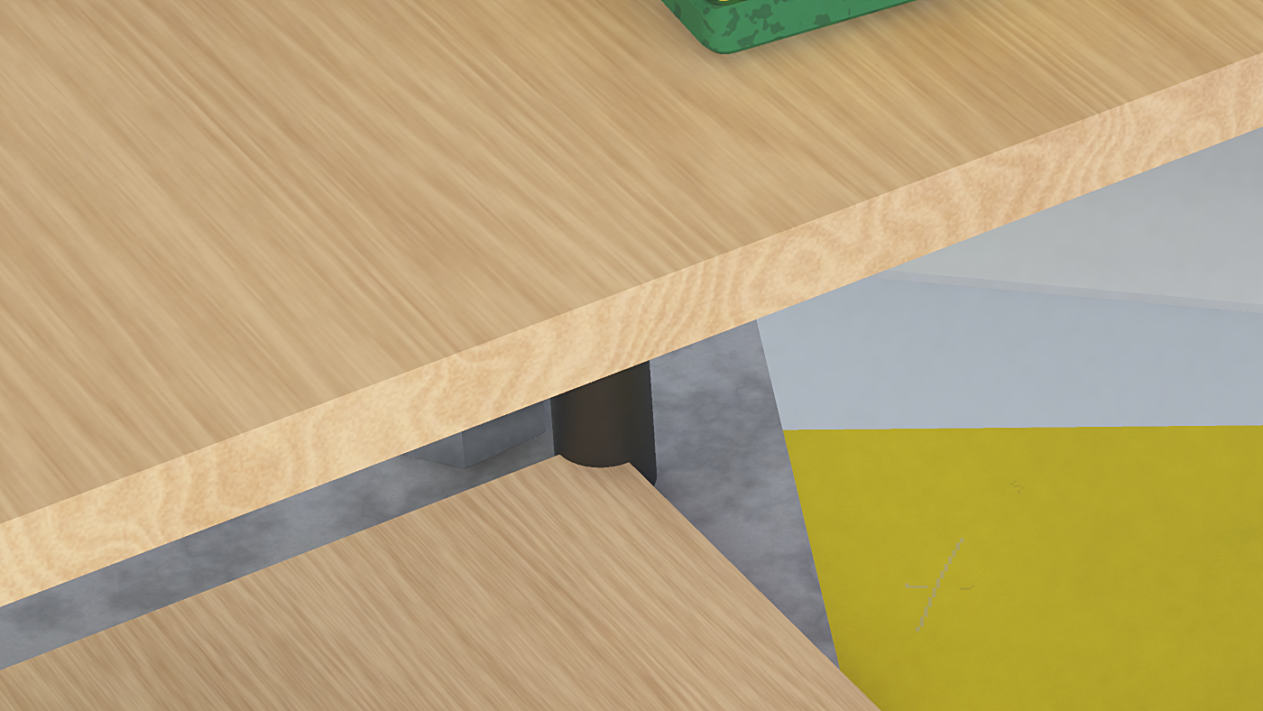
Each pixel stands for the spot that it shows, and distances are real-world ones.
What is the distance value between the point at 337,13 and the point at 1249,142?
221.9 centimetres

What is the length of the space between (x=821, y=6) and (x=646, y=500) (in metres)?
0.393

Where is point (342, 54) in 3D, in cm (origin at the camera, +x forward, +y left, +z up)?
(53.9, 3.1, 3.2)

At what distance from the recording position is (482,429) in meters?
0.947

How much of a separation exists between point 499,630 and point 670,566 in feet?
0.114

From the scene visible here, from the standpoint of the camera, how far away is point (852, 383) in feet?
8.465

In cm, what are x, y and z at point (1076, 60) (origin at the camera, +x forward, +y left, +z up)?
(53.0, -4.7, 3.1)

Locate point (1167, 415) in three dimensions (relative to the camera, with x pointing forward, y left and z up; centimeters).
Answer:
(254.3, -27.1, -3.0)

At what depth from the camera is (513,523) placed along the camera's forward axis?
3.015 ft

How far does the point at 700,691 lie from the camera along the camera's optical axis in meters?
0.876

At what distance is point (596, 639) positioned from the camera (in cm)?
89.0

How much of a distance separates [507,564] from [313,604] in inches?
1.41

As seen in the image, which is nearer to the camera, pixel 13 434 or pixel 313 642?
pixel 13 434

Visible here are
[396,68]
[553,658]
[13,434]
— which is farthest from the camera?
[553,658]

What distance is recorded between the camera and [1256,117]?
1.751ft

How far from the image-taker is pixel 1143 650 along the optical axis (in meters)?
0.894

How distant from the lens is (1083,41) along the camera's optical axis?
53.3cm

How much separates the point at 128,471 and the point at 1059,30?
0.118 meters

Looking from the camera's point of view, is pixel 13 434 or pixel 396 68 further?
pixel 396 68

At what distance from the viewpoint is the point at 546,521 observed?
919 millimetres

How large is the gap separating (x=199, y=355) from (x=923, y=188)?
0.077m

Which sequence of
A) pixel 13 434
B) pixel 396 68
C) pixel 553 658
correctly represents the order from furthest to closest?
pixel 553 658
pixel 396 68
pixel 13 434
